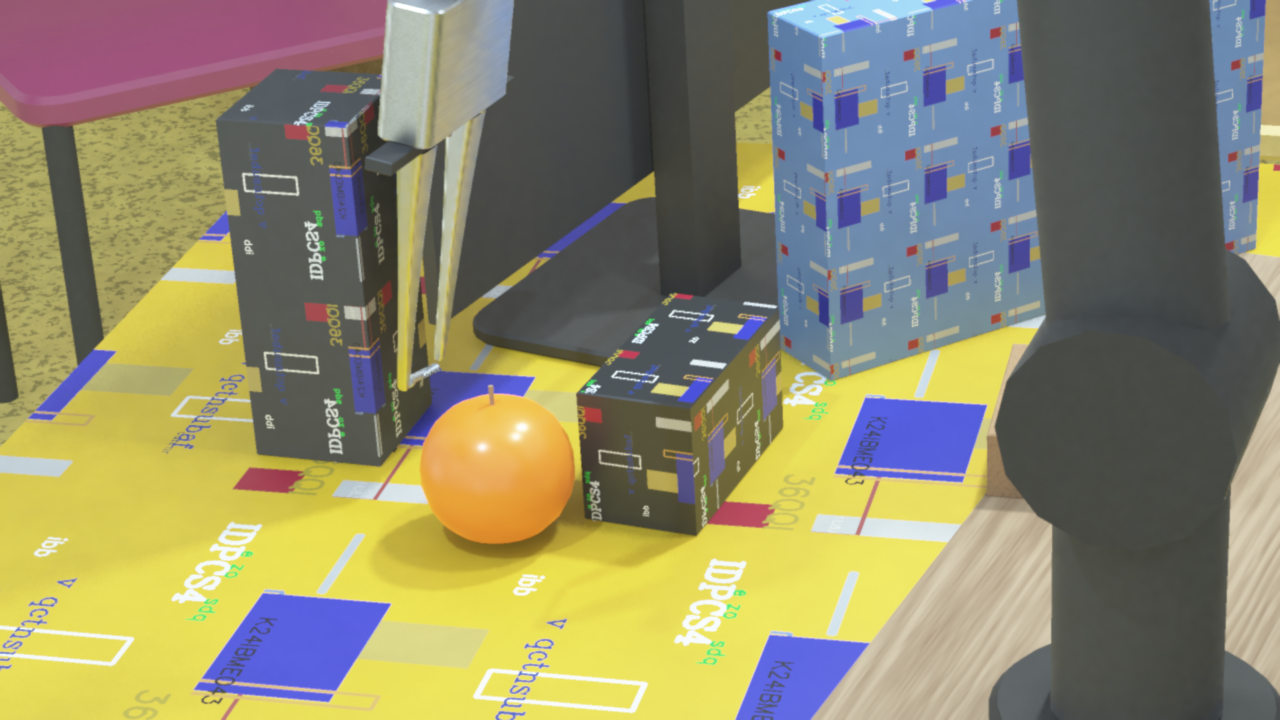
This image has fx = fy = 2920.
I need to know: is pixel [218, 224] nearer the camera than the monitor at [589, 147] is? (Y/N)
Answer:
N
Distance of the box at [936, 171] from the lens? I need it in m.
Answer:
1.60 meters
Say the depth of pixel [698, 345]. I need it in m.
Answer:
1.50 meters
Checking: how far is pixel [162, 10] from my camera right now? I need it in m.
Answer:
2.80 meters
depth of pixel [849, 294]
I need it in m.
Answer:
1.60 meters
Which one is deeper in the image, pixel [165, 423] or pixel [1098, 230]?
Answer:
pixel [165, 423]
Say the depth of pixel [1139, 571]. I need it in m.
Answer:
1.17 meters
